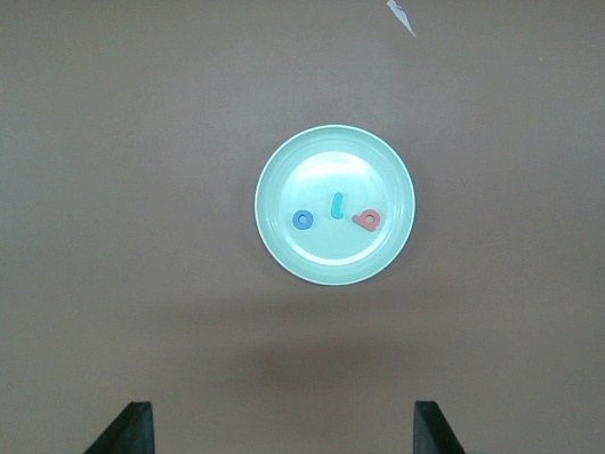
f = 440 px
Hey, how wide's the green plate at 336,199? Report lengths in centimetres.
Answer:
19.8 centimetres
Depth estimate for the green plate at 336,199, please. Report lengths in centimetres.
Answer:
56.5 centimetres
